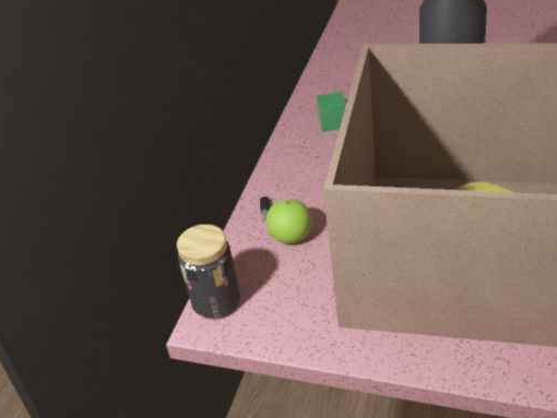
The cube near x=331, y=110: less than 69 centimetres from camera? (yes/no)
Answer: No
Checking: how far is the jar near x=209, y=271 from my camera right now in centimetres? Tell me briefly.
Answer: It's 96.0 centimetres away.
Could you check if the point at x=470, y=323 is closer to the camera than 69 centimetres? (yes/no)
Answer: No
